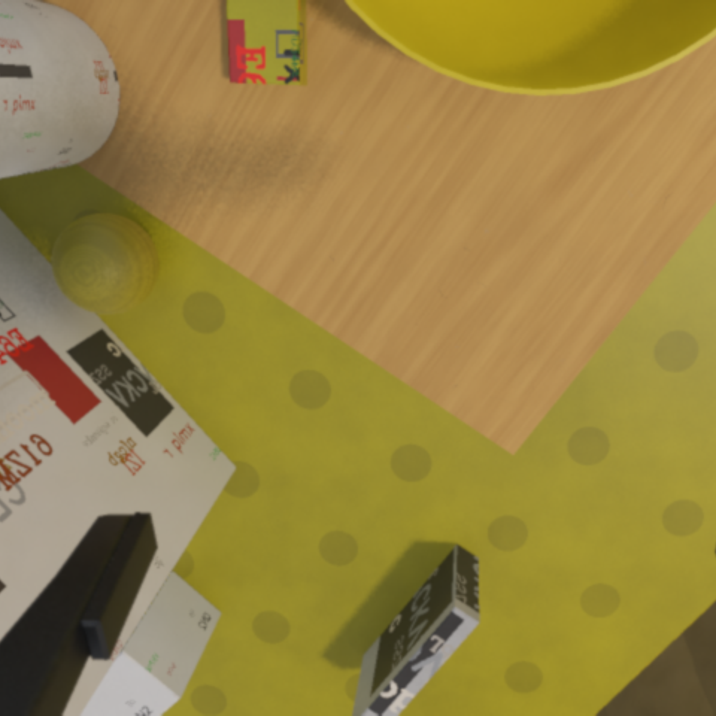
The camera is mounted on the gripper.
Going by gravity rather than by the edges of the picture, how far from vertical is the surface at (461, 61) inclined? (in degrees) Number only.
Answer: 18
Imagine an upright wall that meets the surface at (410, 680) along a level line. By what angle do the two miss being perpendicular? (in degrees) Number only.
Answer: 0
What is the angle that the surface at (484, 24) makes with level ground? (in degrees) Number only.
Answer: 45
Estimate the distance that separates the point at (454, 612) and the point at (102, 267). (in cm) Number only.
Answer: 21
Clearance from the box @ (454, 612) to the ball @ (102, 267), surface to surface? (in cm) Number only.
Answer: 19
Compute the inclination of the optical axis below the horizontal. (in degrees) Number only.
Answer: 71
